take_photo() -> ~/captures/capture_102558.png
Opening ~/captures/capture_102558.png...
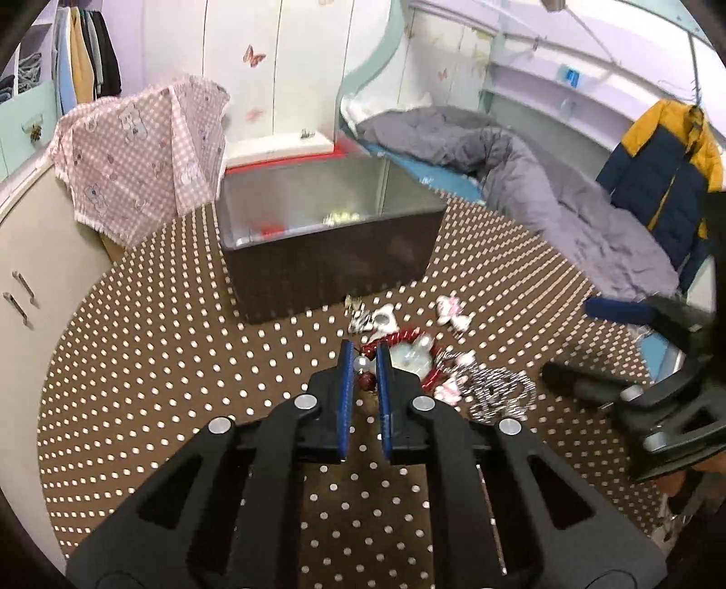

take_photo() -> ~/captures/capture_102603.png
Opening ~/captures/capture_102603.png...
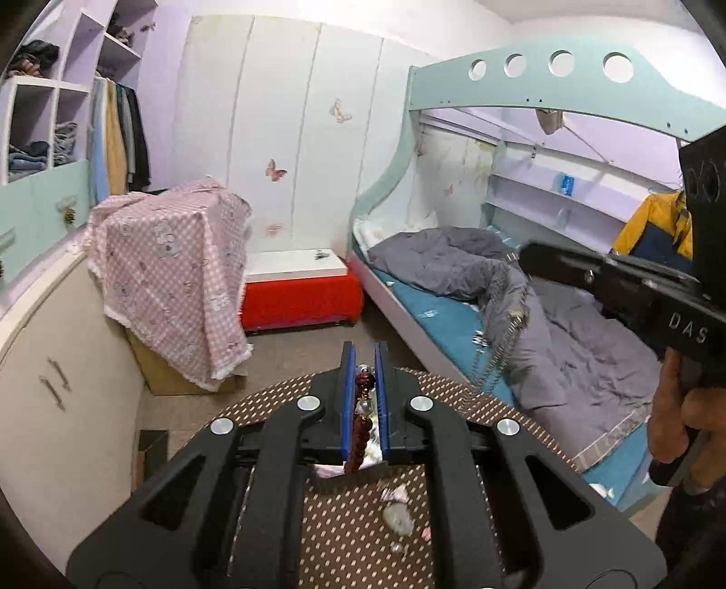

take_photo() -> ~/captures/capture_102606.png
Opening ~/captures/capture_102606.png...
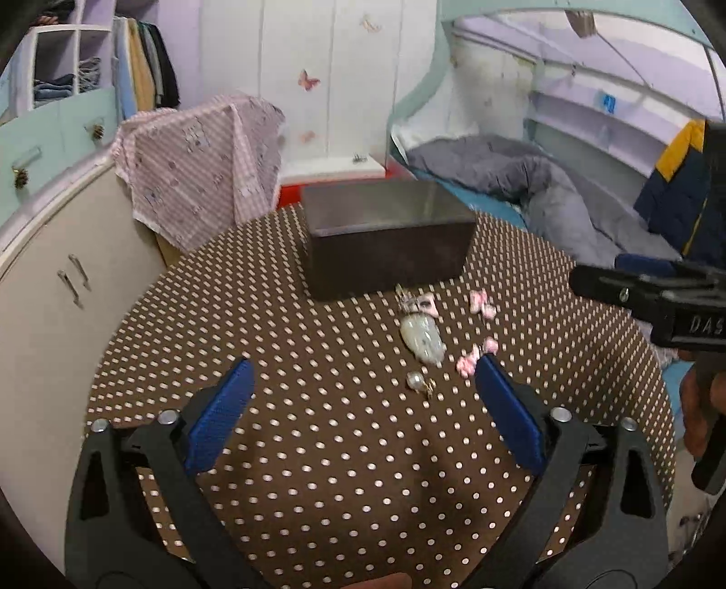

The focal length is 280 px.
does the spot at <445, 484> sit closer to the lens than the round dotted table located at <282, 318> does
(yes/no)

yes

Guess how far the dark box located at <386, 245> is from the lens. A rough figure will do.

215 millimetres

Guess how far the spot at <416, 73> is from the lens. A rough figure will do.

1361 millimetres

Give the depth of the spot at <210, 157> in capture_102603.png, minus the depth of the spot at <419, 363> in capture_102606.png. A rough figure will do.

1073 millimetres

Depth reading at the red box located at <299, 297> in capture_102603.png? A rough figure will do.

1483 millimetres

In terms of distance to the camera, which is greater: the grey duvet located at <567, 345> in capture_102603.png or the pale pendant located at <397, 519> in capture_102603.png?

the grey duvet

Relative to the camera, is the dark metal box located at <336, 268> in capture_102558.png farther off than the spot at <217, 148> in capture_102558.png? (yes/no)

no

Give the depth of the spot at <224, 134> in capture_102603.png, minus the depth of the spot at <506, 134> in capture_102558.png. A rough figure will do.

378 millimetres

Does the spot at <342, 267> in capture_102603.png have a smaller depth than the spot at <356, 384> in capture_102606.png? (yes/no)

no

